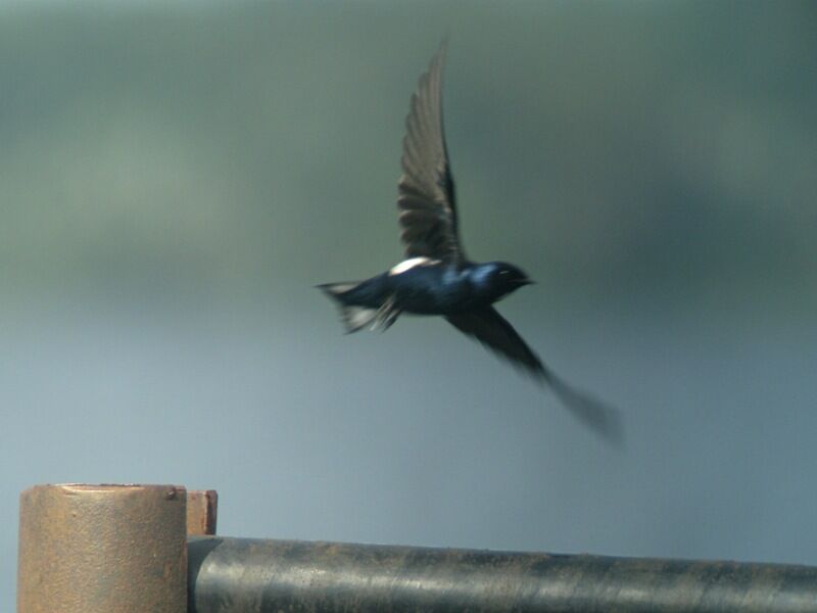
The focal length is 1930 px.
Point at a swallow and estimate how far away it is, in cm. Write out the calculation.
Location: (449, 263)
Edges: (413, 94), (609, 437)
Size in pixels = sqrt((609 - 413)**2 + (437 - 94)**2) = 395 px
Physical size ~ 23.0 cm
Depth = focal length * physical size / size in pixels = 1930 * 23.0 / 395 = 112.4 cm
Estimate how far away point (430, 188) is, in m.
1.12
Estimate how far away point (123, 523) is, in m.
0.79
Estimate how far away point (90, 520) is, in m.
0.79
